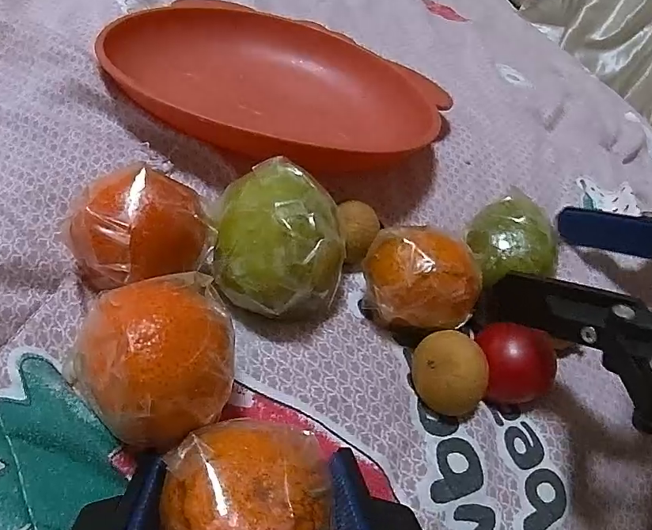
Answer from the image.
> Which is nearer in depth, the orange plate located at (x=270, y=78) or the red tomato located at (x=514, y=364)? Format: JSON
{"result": "red tomato"}
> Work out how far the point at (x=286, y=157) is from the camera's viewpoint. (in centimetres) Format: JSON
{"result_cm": 16.5}
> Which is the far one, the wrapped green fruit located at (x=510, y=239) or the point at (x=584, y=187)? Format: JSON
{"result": "point at (x=584, y=187)"}
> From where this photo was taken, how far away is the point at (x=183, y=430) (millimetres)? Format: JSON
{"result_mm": 99}
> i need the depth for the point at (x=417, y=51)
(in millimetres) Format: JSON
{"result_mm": 315}
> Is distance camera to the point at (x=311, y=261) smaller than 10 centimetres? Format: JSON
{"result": false}
